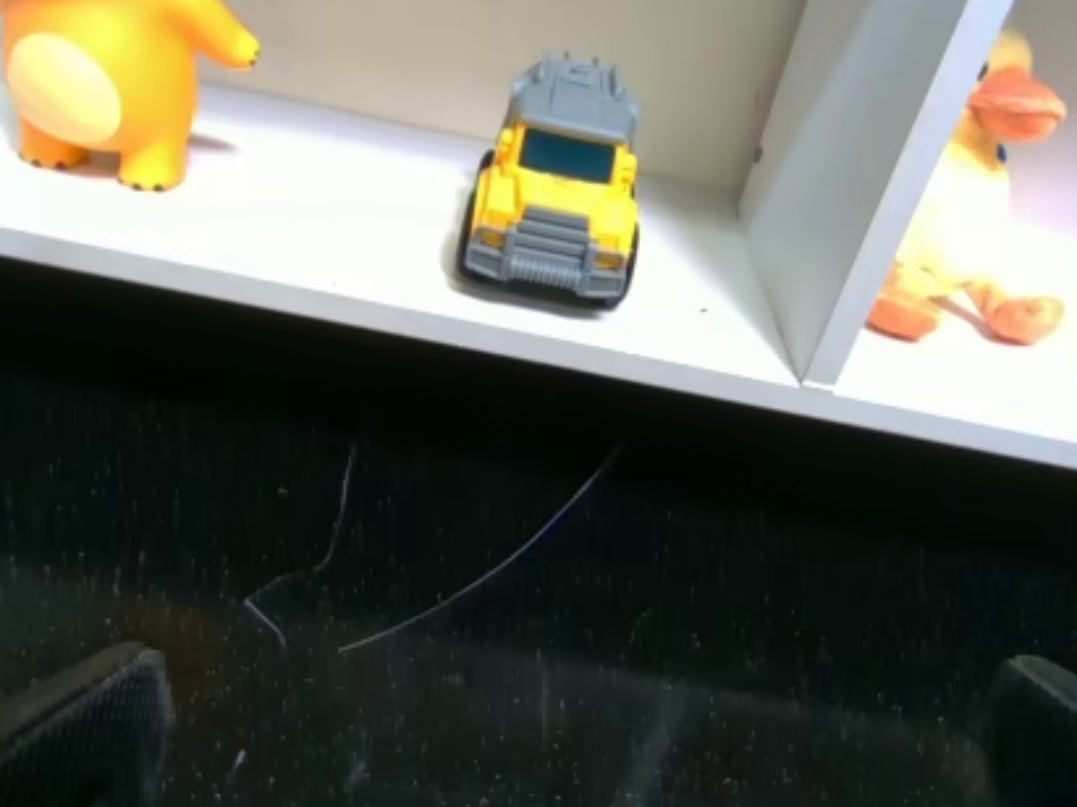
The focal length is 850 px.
Measured side to side, is the shelved yellow truck at pixel column 551, row 234 larger than 0.9 inches? -> yep
What is the longest dimension of the shelved yellow truck at pixel column 551, row 234 (inches)? Answer in a sentence. -> The longest measurement of the shelved yellow truck at pixel column 551, row 234 is around 3.3 inches.
the depth at the shelved yellow truck at pixel column 551, row 234 (inches)? Answer in a sentence. -> The shelved yellow truck at pixel column 551, row 234 appears at a camera distance of 11.0 inches.
Find the depth of the yellow plush duck at pixel column 952, row 247. In inches, please. Answer in a sentence. -> From the lens, the yellow plush duck at pixel column 952, row 247 is about 13.6 inches away.
